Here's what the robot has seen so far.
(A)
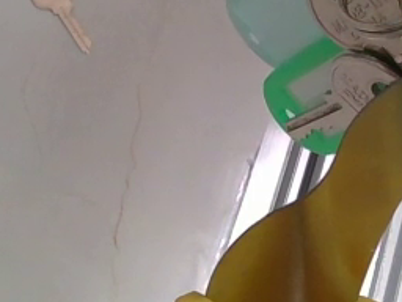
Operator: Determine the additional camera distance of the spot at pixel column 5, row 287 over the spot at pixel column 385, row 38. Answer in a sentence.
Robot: With the spot at pixel column 385, row 38 set to zero depth, the spot at pixel column 5, row 287 sits at 0.237 metres.
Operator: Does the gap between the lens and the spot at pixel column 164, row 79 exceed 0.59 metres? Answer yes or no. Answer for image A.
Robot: No.
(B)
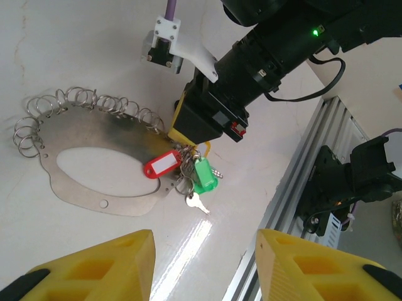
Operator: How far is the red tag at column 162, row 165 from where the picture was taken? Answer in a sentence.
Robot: The red tag at column 162, row 165 sits 0.304 metres from the camera.
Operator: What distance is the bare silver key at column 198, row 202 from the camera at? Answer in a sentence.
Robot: The z-distance from the camera to the bare silver key at column 198, row 202 is 0.325 metres.
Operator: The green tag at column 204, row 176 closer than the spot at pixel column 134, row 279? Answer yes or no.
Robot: No.
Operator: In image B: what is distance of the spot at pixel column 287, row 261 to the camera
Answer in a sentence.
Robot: The spot at pixel column 287, row 261 appears at a camera distance of 0.066 metres.
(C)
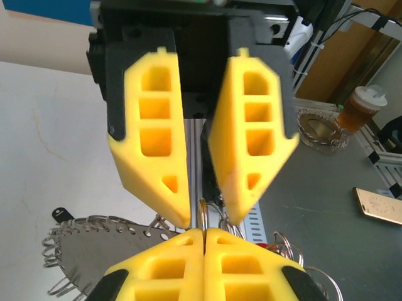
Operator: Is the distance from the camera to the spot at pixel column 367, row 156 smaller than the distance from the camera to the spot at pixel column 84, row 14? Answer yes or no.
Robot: No.
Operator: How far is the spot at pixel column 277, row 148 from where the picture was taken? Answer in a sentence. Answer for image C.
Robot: As far as I can tell, the spot at pixel column 277, row 148 is 0.093 metres from the camera.
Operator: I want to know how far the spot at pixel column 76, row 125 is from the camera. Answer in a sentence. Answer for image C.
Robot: The scene depth at the spot at pixel column 76, row 125 is 0.562 metres.
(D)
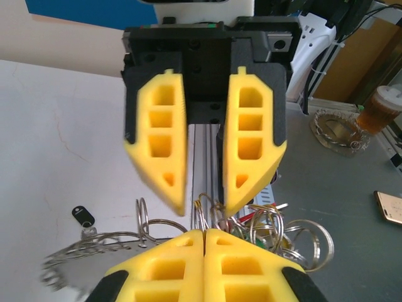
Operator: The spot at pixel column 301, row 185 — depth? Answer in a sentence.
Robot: The scene depth at the spot at pixel column 301, row 185 is 0.561 metres.
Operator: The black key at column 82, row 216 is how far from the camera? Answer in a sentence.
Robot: The distance between the lens and the black key at column 82, row 216 is 0.424 metres.
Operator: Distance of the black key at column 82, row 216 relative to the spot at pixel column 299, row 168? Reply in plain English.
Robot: Straight-line distance, the spot at pixel column 299, row 168 to the black key at column 82, row 216: 0.479 metres.
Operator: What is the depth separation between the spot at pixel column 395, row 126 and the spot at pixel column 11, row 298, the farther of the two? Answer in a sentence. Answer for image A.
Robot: The distance from the camera to the spot at pixel column 11, row 298 exceeds that to the spot at pixel column 395, row 126 by 0.247 metres.
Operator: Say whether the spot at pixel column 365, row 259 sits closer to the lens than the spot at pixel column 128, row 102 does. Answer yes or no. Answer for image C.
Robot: No.
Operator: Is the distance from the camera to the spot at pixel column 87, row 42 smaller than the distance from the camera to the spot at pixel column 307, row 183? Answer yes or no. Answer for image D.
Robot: No.
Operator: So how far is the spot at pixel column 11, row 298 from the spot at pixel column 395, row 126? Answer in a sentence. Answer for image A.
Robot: A straight line from the spot at pixel column 11, row 298 to the spot at pixel column 395, row 126 would be 0.290 metres long.
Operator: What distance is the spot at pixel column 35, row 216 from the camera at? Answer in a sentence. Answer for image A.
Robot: The distance from the camera to the spot at pixel column 35, row 216 is 0.352 metres.
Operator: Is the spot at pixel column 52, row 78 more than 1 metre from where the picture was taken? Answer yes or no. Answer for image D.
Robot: No.
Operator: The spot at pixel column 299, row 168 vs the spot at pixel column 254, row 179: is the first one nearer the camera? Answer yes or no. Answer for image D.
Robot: No.
